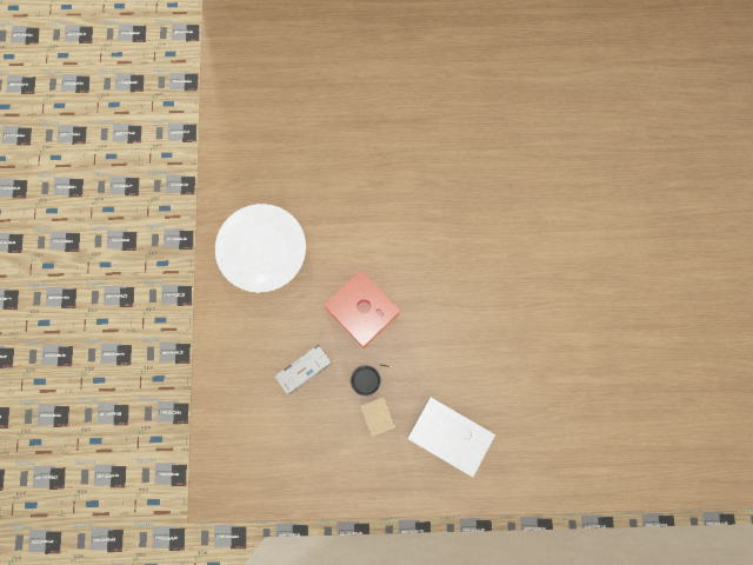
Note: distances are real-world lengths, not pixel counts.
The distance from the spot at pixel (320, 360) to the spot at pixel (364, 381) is 0.09 m.
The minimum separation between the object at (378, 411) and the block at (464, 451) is 0.02 m.
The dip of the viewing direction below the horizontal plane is 80 degrees.
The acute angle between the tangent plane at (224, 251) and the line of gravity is 64 degrees.
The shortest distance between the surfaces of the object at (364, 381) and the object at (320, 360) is 0.04 m.
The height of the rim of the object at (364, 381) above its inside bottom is 0.06 m.
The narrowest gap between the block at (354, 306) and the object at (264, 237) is 0.07 m.
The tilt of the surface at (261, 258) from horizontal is 0 degrees.
